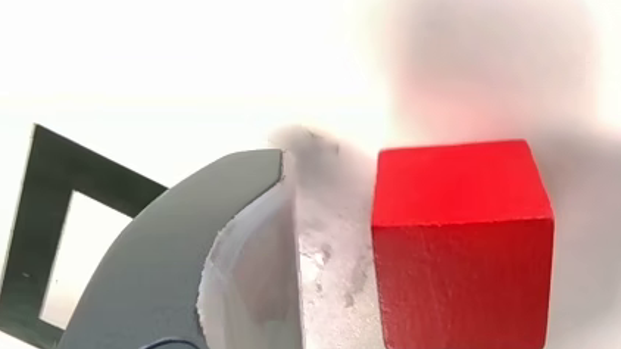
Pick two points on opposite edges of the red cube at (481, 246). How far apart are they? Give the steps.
Real span ≈ 3.7 cm
Edges: (373, 246), (552, 246)
Apparent span = 552 − 373 = 179 px
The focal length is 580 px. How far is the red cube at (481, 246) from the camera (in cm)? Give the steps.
Distance = focal length × real span / apparent span = 580 × 3.7 / 179 = 12.0 cm
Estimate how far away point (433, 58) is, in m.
0.149
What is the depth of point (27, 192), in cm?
19.8
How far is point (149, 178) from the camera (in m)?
0.185
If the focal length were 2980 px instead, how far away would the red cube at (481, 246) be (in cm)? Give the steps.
Distance = focal length × real span / apparent span = 2980 × 3.7 / 179 = 61.6 cm
